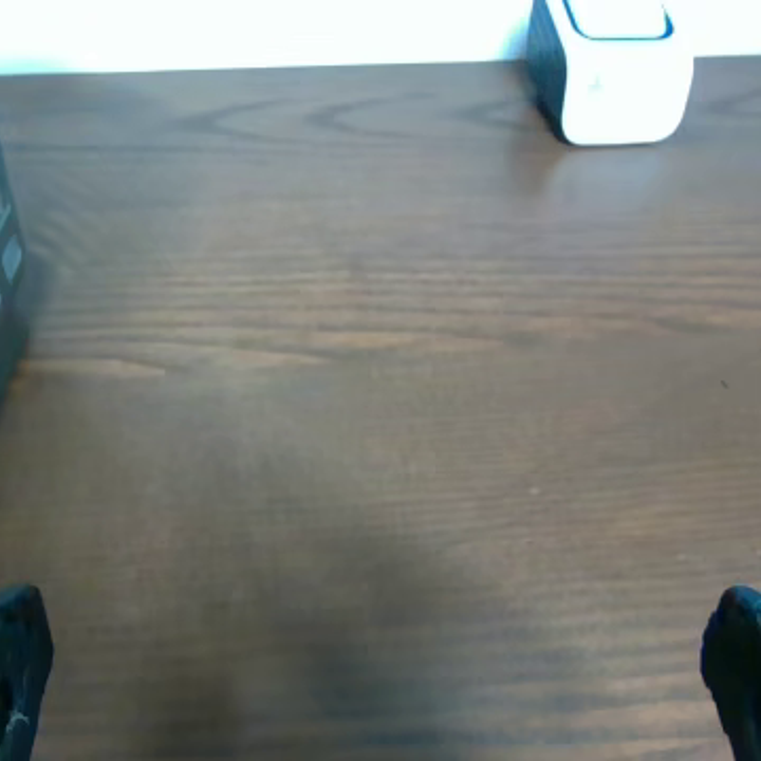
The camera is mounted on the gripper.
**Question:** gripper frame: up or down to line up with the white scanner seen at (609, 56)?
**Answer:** Go up.

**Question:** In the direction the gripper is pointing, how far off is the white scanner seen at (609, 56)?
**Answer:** 405 mm along the approach axis.

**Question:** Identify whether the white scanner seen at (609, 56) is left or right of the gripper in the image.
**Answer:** The white scanner seen at (609, 56)? right.

